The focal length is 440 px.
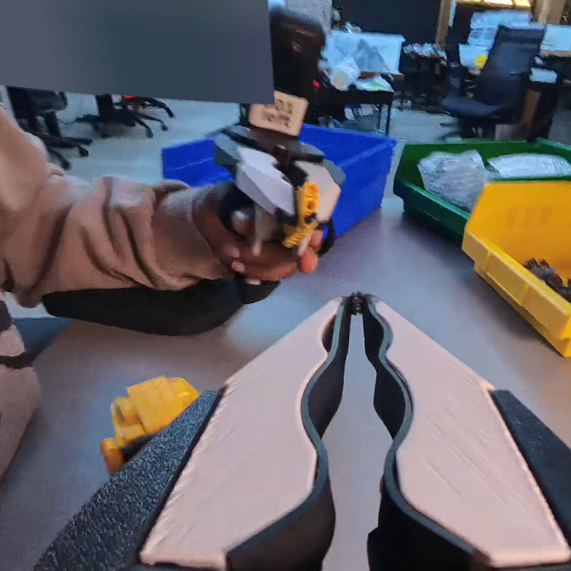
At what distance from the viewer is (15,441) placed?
0.294 metres

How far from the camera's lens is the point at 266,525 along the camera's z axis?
2.54 inches

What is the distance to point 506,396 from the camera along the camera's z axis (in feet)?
0.277

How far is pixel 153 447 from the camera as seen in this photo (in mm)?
83

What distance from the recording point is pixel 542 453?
0.069 metres

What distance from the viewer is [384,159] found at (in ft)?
2.213

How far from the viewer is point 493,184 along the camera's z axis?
1.588 ft

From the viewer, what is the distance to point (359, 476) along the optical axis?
0.259m

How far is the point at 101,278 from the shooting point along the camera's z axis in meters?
0.445
